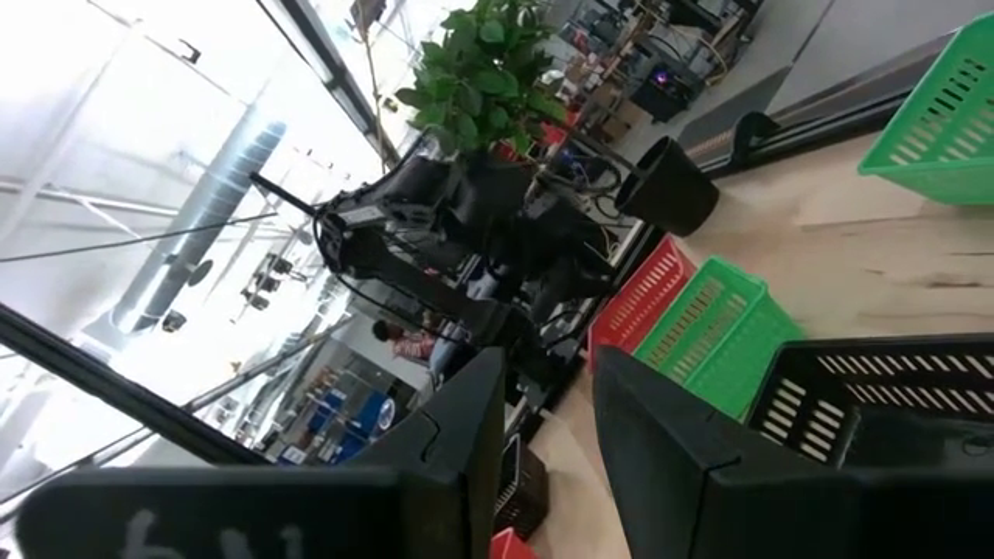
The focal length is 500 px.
Q: Where does the green basket seen at 929,140 sit, left or right, with respect to the gripper? Tell me briefly.
A: My answer: right.
Q: Distance the end effector must still advance to draw even with the green basket seen at 929,140? Tell me briefly.
A: About 231 mm.
Q: The green basket seen at 929,140 relative to the end effector axis, up/down, as seen from the wrist camera? Answer in a sentence.
A: Moving 29 mm up aligns it.
